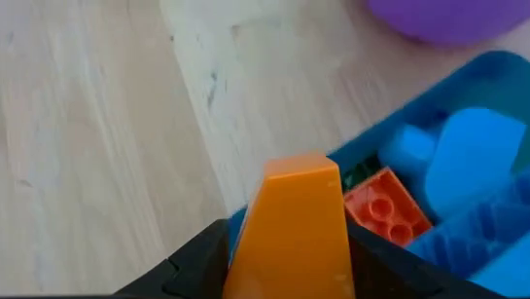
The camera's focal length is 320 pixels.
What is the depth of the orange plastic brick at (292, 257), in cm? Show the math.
True size ≈ 3.1 cm
Opposite edges: (230, 265), (348, 250)
Size in the image = √((348 − 230)² + (265 − 250)²) = 119 px
Depth = focal length × true size / size in the image = 320 × 3.1 / 119 = 8.3 cm
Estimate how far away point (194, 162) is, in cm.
22.4
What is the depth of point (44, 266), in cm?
20.9
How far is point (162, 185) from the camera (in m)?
0.221
